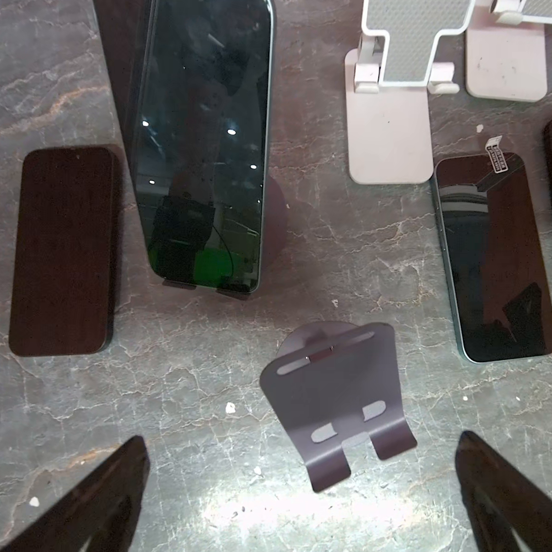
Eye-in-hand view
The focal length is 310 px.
What left/right and up/down correction puts the dark phone at [203, 143] dead ahead of the jaws in cm? No need to be exact.
left: 4 cm and up: 7 cm
Determine if the purple phone stand at [276, 224] is positioned left of the end effector. (Y/N)
Y
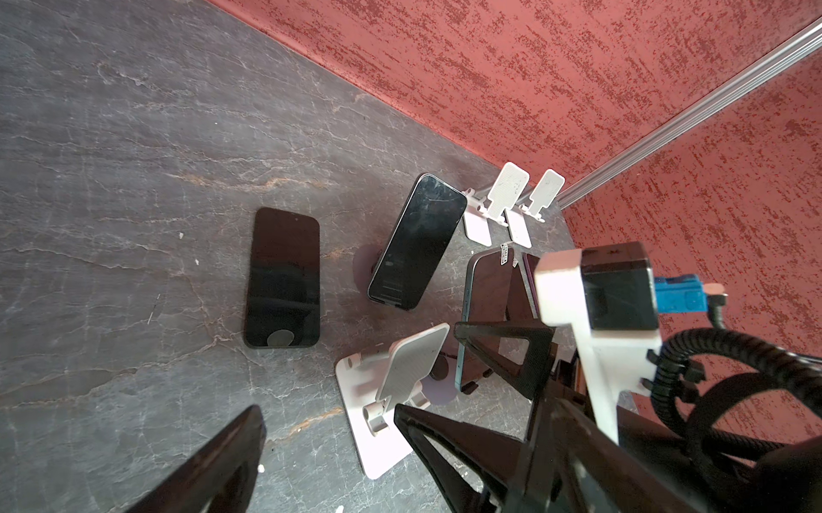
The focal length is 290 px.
Determine if the tabbed phone at [489, 311] is positioned left of the end effector. (Y/N)
N
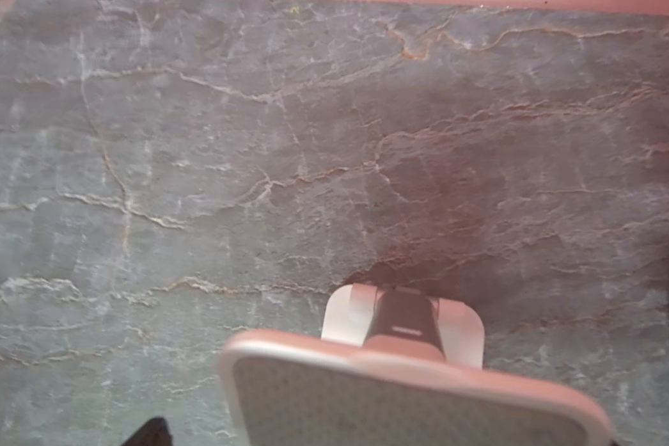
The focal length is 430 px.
Determine if the empty stand at [417, 425] is positioned left of the end effector. (Y/N)
N
